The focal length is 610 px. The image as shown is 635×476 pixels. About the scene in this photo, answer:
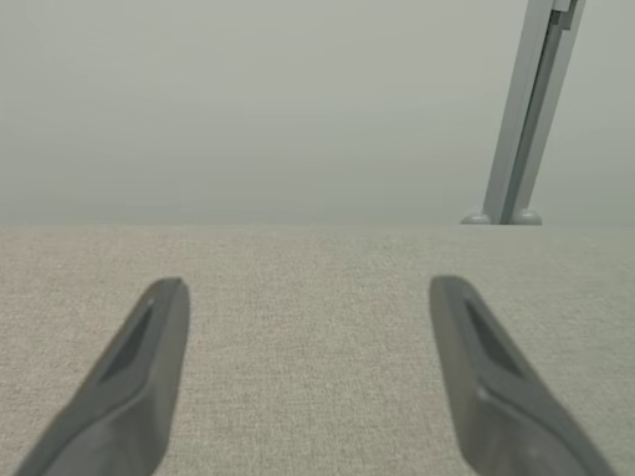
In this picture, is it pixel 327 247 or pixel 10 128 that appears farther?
pixel 10 128

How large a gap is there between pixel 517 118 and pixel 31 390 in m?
0.628

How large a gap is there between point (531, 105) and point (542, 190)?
11.8cm

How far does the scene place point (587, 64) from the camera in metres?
0.713

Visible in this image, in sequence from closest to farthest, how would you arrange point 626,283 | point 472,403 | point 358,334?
point 472,403 < point 358,334 < point 626,283

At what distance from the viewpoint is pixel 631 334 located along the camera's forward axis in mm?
335

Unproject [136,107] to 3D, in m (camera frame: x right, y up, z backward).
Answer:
(-0.199, 0.145, -0.676)

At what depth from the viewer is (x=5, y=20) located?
2.034ft

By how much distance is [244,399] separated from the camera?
0.906ft

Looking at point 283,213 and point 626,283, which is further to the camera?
point 283,213

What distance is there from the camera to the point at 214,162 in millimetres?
715

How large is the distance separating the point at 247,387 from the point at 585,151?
2.088 ft

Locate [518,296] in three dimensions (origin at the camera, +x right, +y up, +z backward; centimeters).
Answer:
(12.2, -3.5, -36.5)

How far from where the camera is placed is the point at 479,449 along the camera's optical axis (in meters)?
0.081

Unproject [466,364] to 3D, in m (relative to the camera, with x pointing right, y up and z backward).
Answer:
(0.021, -0.018, -0.086)

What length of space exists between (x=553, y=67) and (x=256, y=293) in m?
0.530

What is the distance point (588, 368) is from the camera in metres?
0.306

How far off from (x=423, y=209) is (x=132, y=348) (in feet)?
2.321

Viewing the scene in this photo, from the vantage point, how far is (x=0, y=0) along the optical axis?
61.2cm

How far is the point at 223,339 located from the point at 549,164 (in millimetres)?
591

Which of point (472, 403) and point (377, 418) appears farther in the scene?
point (377, 418)

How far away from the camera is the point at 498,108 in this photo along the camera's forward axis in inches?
28.43

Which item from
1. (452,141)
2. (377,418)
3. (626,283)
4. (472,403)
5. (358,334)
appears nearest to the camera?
(472,403)
